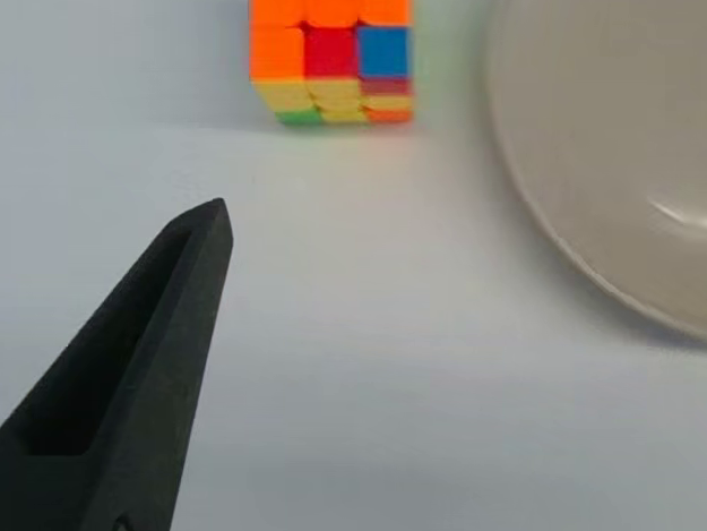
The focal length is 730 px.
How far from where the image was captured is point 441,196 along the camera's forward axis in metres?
0.300

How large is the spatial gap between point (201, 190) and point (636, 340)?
0.618 ft

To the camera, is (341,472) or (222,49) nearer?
(341,472)

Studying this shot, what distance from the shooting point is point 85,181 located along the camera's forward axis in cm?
31.6

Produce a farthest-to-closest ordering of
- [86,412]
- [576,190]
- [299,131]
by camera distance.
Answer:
[299,131] > [576,190] > [86,412]

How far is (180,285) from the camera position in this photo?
0.103 metres

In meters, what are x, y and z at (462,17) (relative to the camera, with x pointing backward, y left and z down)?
(-0.306, -0.047, -0.106)

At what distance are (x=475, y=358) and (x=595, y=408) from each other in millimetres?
52

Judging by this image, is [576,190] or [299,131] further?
[299,131]

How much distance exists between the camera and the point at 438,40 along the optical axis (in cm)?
30.6

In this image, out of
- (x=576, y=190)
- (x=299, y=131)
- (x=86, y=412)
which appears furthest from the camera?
(x=299, y=131)

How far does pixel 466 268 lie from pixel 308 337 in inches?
2.75

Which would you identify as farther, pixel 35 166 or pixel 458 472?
pixel 35 166

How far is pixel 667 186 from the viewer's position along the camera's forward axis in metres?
0.285

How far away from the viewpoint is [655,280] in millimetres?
275

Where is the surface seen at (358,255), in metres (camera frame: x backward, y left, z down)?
(-0.301, -0.003, -0.004)

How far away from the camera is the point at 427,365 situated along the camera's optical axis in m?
0.294

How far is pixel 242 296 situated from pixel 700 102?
0.673ft

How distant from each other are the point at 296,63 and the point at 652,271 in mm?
156

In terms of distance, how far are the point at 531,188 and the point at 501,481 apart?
11.6 centimetres

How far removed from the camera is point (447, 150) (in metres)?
0.301

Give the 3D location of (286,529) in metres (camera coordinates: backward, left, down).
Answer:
(-0.293, 0.025, 0.104)

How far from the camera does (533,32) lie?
0.291 meters
